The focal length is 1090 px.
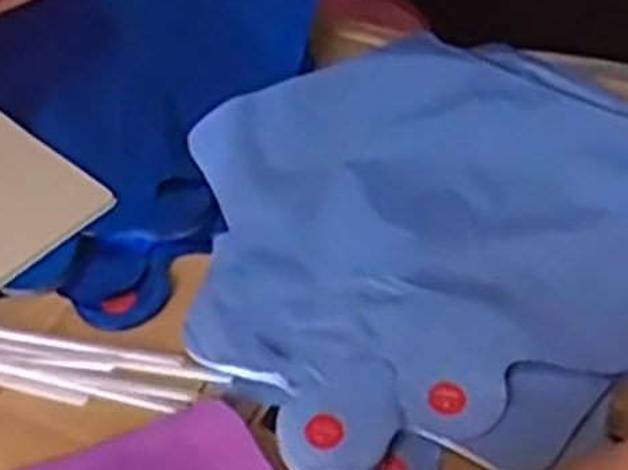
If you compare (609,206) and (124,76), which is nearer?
(609,206)

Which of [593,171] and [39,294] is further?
[593,171]

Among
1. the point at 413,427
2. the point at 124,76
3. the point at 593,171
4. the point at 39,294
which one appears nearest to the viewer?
the point at 413,427

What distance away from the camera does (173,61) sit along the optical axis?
61.5 centimetres

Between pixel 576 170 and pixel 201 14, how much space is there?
0.782ft

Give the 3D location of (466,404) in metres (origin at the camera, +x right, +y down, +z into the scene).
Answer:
(0.062, 0.068, 0.438)

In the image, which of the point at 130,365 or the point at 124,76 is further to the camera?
the point at 124,76

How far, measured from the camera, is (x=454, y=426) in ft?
1.415

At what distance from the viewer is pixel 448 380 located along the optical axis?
441 mm

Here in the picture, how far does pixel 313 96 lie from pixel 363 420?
0.202 metres

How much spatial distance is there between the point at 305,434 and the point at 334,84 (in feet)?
0.718

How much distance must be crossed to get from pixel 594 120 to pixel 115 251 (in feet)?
0.843

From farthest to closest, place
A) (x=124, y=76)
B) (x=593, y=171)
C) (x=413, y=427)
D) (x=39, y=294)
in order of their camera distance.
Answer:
1. (x=124, y=76)
2. (x=593, y=171)
3. (x=39, y=294)
4. (x=413, y=427)

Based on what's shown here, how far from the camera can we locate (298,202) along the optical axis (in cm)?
52.4

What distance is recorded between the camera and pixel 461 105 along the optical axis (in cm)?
57.8

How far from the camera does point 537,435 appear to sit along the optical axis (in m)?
0.430

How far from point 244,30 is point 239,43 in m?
0.010

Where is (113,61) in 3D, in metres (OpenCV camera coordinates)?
(-0.116, -0.101, 0.627)

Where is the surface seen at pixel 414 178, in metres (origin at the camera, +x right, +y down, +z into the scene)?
(0.049, -0.028, 0.534)

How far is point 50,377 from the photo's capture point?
45.1cm

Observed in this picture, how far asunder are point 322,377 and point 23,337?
133 mm

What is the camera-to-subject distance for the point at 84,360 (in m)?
0.457

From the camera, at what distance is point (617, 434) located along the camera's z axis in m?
0.437
